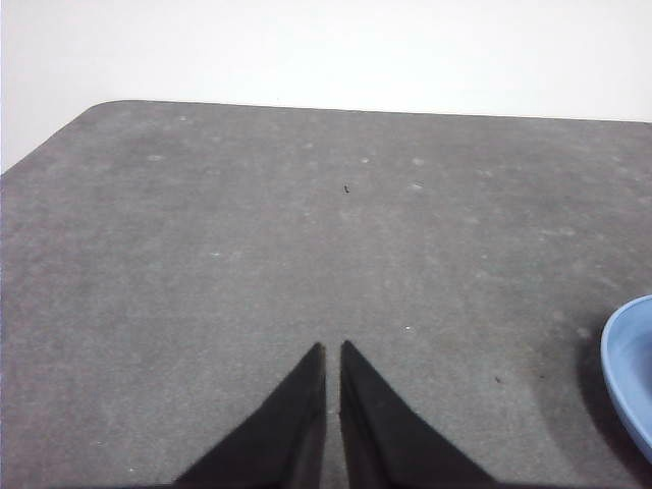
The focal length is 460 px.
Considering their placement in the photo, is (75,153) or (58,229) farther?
(75,153)

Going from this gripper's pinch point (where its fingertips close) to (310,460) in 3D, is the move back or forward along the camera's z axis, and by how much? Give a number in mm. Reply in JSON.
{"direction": "back", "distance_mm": 29}

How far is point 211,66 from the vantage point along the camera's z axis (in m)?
0.676

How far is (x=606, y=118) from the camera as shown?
2.482 feet

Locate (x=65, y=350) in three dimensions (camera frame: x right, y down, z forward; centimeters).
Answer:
(-16.0, 6.3, 27.8)

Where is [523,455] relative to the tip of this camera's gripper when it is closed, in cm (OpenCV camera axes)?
(9.5, 7.7, 11.2)

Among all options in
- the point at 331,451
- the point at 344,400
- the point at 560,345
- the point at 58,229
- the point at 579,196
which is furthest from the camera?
the point at 579,196

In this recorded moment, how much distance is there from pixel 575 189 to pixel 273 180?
13.14 inches

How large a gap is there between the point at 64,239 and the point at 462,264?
1.061 feet

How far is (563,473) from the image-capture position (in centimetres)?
22.9

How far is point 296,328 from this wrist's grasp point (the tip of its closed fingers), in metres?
0.185

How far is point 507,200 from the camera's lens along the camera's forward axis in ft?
1.591

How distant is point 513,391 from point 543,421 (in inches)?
0.85

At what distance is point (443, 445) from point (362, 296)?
0.261 m

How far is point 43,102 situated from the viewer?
0.682 meters

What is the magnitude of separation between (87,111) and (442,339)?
0.598 meters

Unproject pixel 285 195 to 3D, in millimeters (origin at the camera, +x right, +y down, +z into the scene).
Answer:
(-48, -51, 467)

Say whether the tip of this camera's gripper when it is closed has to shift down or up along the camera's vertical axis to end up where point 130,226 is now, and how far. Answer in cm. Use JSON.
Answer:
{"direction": "up", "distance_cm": 4.5}

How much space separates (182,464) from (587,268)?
0.336m

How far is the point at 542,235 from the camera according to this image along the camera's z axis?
426 millimetres

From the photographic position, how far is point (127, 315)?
30.6 centimetres

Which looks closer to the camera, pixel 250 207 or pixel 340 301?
pixel 340 301

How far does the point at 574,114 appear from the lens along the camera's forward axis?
75.0cm

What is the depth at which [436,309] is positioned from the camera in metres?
0.329

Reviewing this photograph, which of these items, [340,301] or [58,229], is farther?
[58,229]

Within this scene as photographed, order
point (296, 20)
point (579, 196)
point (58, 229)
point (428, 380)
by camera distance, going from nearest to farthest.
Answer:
point (428, 380) → point (58, 229) → point (579, 196) → point (296, 20)

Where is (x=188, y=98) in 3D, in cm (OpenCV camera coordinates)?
(-21.8, -22.1, 69.8)
